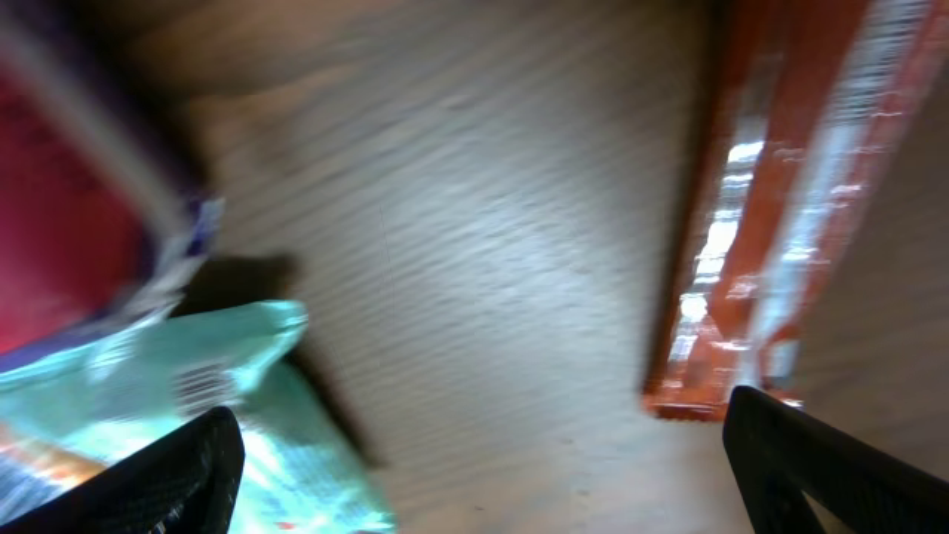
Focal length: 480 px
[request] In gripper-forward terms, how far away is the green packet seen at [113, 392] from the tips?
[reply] 29mm
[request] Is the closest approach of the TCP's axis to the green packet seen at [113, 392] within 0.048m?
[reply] nope
